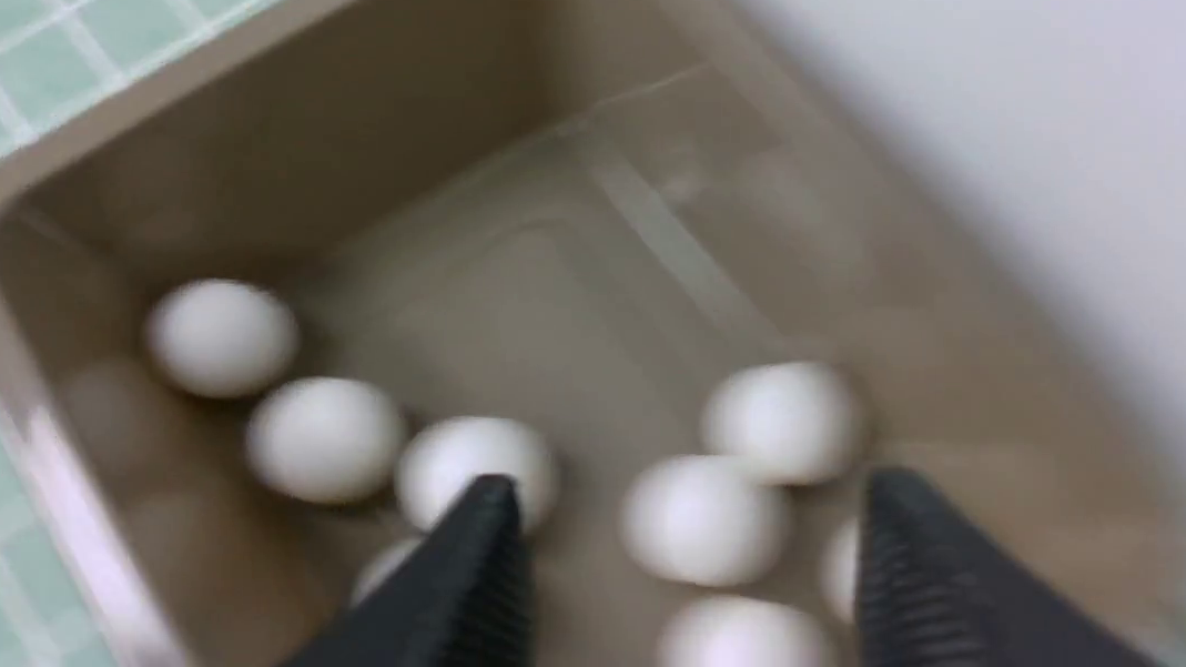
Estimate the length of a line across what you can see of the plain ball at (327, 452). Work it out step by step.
True size ≈ 4.1 cm
Endpoints: (327, 377), (327, 503)
Size in pixels = 503 - 377 = 126 px
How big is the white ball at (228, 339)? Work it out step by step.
True size ≈ 4.8 cm
Endpoints: (147, 339), (297, 339)
Size in pixels = 297 - 147 = 150 px
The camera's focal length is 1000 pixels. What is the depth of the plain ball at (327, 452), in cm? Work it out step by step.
Depth = focal length * true size / size in pixels = 1000 * 4.1 / 126 = 32.5 cm
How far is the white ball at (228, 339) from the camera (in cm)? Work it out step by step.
Depth = focal length * true size / size in pixels = 1000 * 4.8 / 150 = 32.0 cm
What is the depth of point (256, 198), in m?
0.325
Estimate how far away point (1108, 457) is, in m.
0.256
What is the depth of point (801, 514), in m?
0.333
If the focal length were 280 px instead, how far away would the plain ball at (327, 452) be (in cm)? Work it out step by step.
Depth = focal length * true size / size in pixels = 280 * 4.1 / 126 = 9.1 cm
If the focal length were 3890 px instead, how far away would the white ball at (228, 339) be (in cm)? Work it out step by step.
Depth = focal length * true size / size in pixels = 3890 * 4.8 / 150 = 124.5 cm
